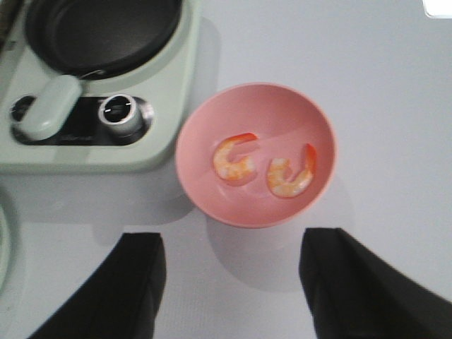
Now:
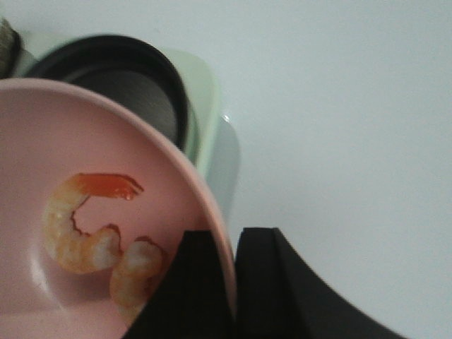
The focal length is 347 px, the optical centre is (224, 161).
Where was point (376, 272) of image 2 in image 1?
[331, 87]
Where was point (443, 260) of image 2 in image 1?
[374, 68]
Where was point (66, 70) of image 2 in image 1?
out of view
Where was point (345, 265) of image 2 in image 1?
[308, 88]
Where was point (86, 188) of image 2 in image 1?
out of view
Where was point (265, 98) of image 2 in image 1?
out of view
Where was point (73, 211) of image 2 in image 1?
out of view
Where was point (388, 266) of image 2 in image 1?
[338, 81]
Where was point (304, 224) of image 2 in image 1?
[273, 70]
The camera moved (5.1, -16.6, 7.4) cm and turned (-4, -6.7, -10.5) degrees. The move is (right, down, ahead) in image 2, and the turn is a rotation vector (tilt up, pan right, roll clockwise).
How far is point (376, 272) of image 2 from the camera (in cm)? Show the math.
Match in image 1: (331, 87)
Lens distortion: small
Corrected for the turn = (331, 87) rotated by (4, 6.7, 10.5) degrees = (394, 83)
Shift in y = 83 - 272 = -189 px
Pixels from centre = 83 - 161 = -78 px
Depth = (focal length × move down - pixels from centre × move ahead) / shift = (347 × (-16.6) - (-78) × 7.4) / (-189) = (-5760.2 - (-577.2)) / (-189) = -5183 / (-189) = 27.4 cm
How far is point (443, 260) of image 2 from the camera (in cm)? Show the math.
Match in image 1: (374, 68)
Lens distortion: small
Corrected for the turn = (374, 68) rotated by (4, 6.7, 10.5) degrees = (447, 70)
Shift in y = 70 - 260 = -190 px
Pixels from centre = 70 - 161 = -91 px
Depth = (focal length × move down - pixels from centre × move ahead) / shift = (347 × (-16.6) - (-91) × 7.4) / (-190) = (-5760.2 - (-673.4)) / (-190) = -5086.8 / (-190) = 26.8 cm
